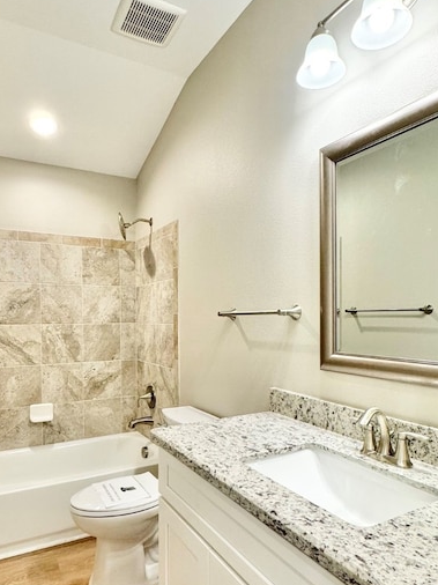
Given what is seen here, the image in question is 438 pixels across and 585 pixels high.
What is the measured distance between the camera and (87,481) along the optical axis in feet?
7.04

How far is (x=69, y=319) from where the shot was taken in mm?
2840

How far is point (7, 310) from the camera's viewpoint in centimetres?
262

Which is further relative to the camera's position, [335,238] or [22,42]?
[22,42]

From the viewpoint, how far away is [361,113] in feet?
4.29

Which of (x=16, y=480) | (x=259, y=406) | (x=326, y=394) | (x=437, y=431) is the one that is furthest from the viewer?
(x=16, y=480)

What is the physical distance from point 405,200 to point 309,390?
71 centimetres

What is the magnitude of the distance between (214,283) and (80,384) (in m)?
1.49

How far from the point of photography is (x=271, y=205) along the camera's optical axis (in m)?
1.68

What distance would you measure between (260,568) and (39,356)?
7.78 ft

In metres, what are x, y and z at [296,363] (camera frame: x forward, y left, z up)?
(1.49, -0.30, -0.29)

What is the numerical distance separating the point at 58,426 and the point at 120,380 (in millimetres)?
565

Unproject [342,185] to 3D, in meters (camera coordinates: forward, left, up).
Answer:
(1.36, -0.41, 0.35)

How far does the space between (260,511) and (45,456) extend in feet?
7.59

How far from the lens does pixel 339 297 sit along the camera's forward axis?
4.39ft

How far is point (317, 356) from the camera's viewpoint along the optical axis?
140cm

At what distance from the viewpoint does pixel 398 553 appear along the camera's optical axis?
23.8 inches

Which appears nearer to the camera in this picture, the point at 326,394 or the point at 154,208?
the point at 326,394

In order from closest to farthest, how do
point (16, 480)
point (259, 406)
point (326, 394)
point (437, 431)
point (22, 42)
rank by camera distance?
point (437, 431)
point (326, 394)
point (259, 406)
point (22, 42)
point (16, 480)

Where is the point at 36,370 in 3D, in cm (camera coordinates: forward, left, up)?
(267, 132, -58)

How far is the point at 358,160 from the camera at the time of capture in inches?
51.5

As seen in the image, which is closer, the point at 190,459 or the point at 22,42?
the point at 190,459

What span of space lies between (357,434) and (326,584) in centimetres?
63
